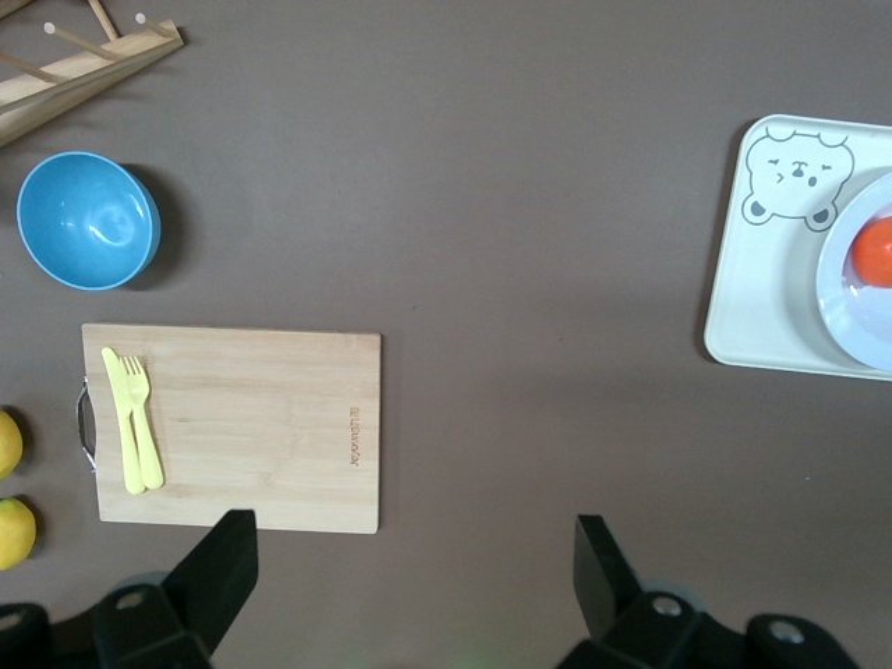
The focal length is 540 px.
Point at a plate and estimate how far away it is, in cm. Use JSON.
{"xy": [856, 310], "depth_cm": 59.3}
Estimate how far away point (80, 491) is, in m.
0.638
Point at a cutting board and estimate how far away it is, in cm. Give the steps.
Pixel: (265, 417)
Edges: (96, 423), (378, 434)
Size in the image = sqrt((378 - 96)**2 + (434 - 423)**2) = 282 px
Physical size ~ 32.4 cm
Depth = focal length * physical size / size in the image = 540 * 32.4 / 282 = 62.0 cm
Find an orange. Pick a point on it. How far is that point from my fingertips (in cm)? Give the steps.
Where the fingertips would meet: at (416, 544), depth ~ 16.4 cm
Orange: at (871, 247), depth ~ 55.2 cm
Forward = object depth - fingertip depth = 55.2 - 16.4 = 38.8 cm
Right of the fingertips ~ 44.5 cm
Down from the fingertips ~ -15.8 cm
Straight-line distance = sqrt(forward**2 + right**2 + down**2) = sqrt(38.8**2 + 44.5**2 + (-15.8)**2) = 61.1 cm
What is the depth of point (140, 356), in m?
0.596
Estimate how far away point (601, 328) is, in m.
0.602
